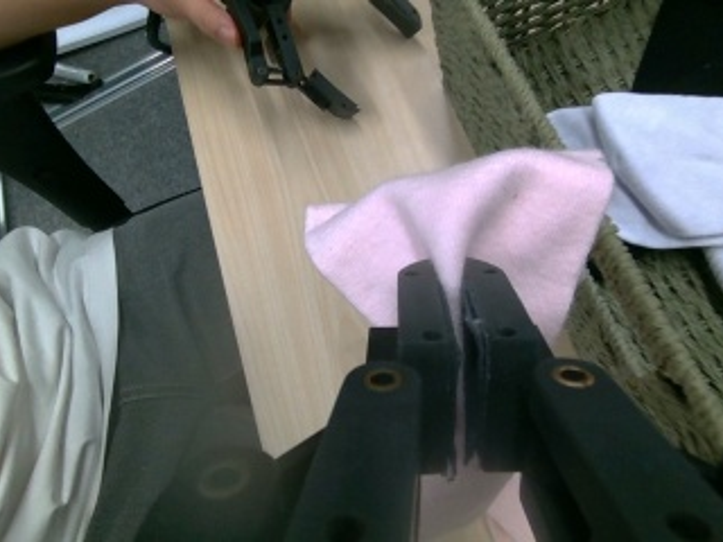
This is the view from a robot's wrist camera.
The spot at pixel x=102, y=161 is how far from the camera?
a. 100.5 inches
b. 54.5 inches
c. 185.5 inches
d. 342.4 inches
b
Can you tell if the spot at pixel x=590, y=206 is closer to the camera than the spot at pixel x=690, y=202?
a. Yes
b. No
a
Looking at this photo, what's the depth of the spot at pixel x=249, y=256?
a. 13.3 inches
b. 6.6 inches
a
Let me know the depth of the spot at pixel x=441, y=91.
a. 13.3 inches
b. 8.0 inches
a
